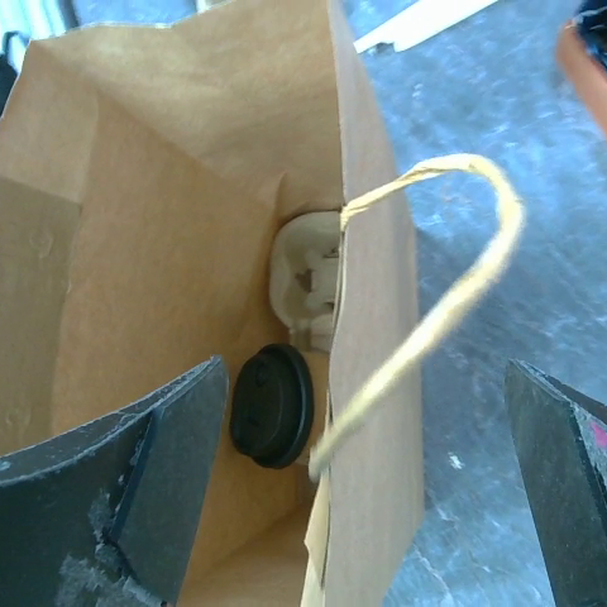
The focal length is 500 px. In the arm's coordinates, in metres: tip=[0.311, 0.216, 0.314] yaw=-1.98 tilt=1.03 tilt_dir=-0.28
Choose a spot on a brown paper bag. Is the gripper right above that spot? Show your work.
Brown paper bag: at (158, 151)
Going straight down, the gripper lands at: (439, 376)
Offset right in the image ≈ -0.128 m
Offset up in the image ≈ 0.120 m
Image right, in the arm's axes = (cos(yaw), sin(yaw)) = (cos(-1.98), sin(-1.98)) = (-0.398, -0.917)
Image up, in the arm's axes = (-sin(yaw), cos(yaw)) = (0.917, -0.398)
Move = offset right · image right + offset up · image up = -0.128 · (-0.398, -0.917) + 0.120 · (0.917, -0.398) = (0.161, 0.070) m
New position = tip + move = (0.311, 0.216) + (0.161, 0.070) = (0.472, 0.286) m
Length of the move = √(0.161² + 0.070²) = 0.176 m
Lined up (within 0.02 m)? 0.176 ≥ 0.02, so no
